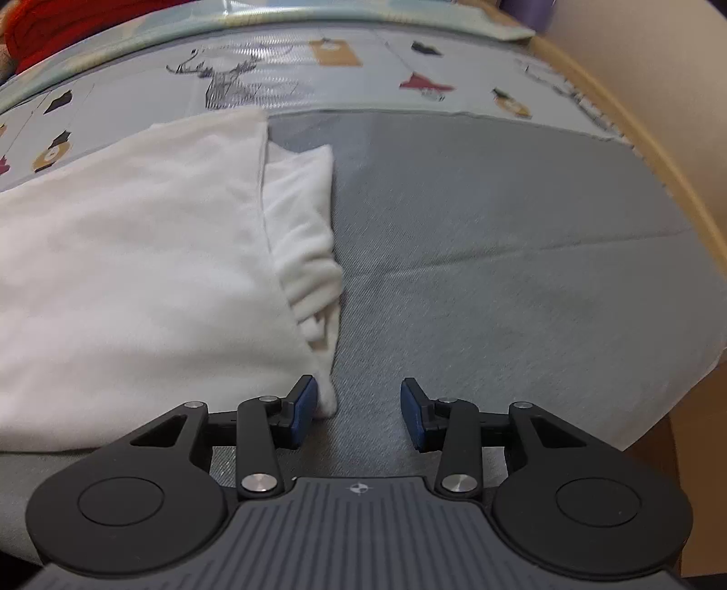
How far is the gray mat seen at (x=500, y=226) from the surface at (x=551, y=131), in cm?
27.9 cm.
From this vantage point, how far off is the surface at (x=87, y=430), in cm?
14.8 cm.
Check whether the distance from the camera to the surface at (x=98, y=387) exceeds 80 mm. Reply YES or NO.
YES.
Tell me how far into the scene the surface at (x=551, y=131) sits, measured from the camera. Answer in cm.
40.7 cm.
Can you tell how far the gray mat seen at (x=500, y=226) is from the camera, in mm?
284 mm.
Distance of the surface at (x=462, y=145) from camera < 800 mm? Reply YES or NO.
YES.
